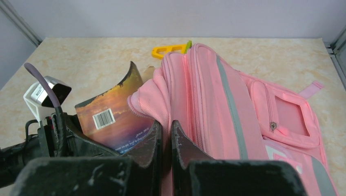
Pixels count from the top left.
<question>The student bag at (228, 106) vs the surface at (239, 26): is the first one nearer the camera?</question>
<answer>Yep.</answer>
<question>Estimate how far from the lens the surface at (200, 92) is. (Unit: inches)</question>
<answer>7.0in.</answer>
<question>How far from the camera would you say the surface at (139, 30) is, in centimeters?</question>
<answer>68.7cm.</answer>
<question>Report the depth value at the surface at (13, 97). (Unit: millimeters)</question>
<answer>604mm.</answer>
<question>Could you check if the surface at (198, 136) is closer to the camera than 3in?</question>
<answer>Nope.</answer>
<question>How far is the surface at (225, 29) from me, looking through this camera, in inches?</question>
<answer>24.5in.</answer>
